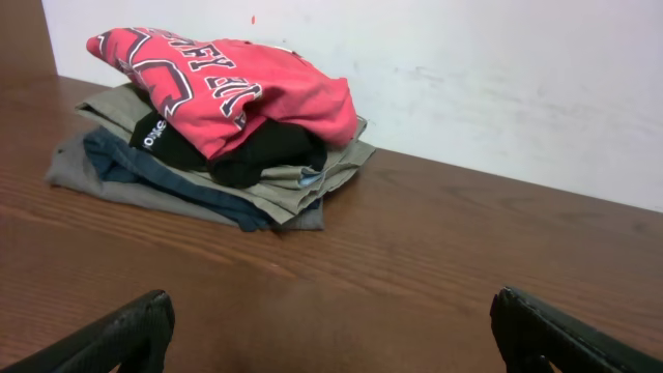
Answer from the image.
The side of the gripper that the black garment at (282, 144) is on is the left.
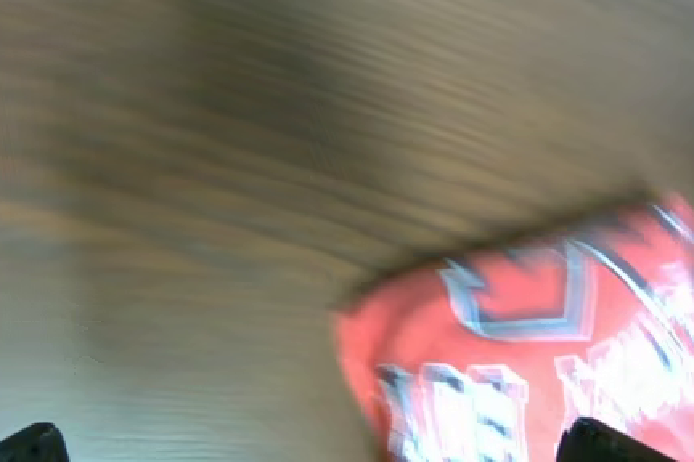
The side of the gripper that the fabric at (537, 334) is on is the right.
